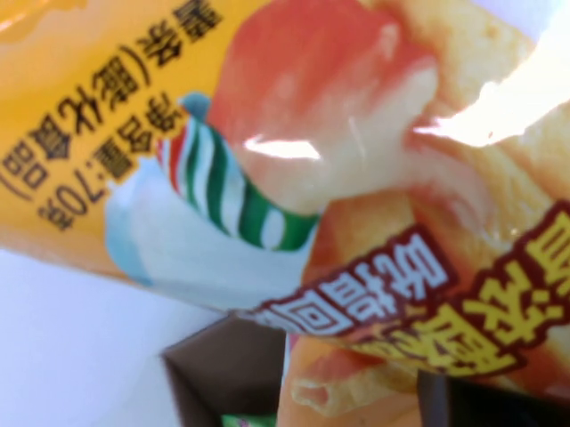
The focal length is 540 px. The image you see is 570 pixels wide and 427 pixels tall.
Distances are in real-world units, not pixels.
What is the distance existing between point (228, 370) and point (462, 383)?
0.45 metres

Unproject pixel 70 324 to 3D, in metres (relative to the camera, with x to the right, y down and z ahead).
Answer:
(-0.170, 0.084, 0.436)

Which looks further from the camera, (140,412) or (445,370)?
(140,412)

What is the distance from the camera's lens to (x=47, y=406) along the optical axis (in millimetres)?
481

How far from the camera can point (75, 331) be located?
1.451 ft

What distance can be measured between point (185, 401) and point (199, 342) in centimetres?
8.5

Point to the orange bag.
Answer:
(337, 178)

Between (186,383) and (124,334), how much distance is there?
0.09 metres

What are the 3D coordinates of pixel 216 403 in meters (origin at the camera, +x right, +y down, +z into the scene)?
(-0.064, 0.182, 0.537)

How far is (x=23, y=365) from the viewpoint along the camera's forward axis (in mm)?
444

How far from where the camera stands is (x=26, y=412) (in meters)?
0.48

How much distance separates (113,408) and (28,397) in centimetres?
8.0

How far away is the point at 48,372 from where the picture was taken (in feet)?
1.50

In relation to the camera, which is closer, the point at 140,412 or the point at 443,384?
the point at 443,384

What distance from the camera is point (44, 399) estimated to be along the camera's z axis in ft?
1.56

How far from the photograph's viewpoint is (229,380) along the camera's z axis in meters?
0.52

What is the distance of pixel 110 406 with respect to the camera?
1.675 feet
